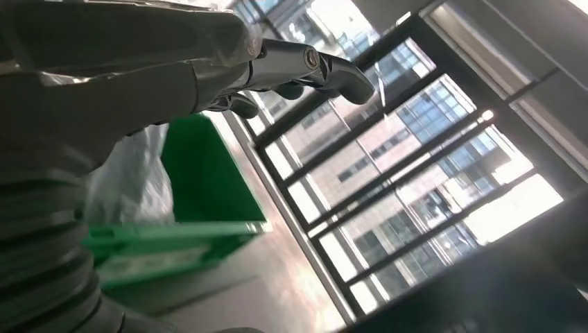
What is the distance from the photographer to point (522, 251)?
37.2 centimetres
